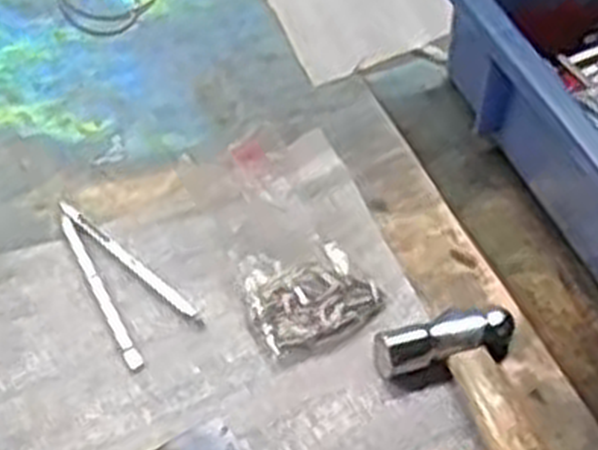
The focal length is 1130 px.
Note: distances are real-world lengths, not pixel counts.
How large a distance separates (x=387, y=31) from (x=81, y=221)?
19.8cm

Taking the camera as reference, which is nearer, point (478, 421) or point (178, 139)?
point (478, 421)

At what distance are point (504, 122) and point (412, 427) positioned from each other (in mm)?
163

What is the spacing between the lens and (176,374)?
47.2 centimetres

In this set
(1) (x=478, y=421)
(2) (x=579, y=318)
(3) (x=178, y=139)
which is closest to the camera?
(1) (x=478, y=421)

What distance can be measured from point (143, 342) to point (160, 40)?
19.0cm

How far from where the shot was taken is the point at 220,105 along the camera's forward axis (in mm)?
573

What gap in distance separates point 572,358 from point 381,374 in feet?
0.279

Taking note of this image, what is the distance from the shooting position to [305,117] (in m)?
0.572

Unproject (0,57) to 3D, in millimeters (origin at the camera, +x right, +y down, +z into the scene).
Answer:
(-153, -86, 576)

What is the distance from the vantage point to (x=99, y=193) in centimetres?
52.9

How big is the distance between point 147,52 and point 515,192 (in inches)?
8.02

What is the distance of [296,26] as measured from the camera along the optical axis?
603 mm

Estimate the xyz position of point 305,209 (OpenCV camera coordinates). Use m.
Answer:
(0.003, -0.007, 0.504)

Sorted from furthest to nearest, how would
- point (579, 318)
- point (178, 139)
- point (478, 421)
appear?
point (178, 139) → point (579, 318) → point (478, 421)

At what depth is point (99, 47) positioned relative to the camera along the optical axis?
589 millimetres

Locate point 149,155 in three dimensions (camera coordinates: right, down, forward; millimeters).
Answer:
(-73, -34, 547)

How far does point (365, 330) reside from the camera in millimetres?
488

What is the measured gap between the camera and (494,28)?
507 millimetres

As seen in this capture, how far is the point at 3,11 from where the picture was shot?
59.9 centimetres

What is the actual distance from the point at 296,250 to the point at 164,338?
7.1cm

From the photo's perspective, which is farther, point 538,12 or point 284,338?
point 538,12

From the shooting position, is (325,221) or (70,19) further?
(70,19)
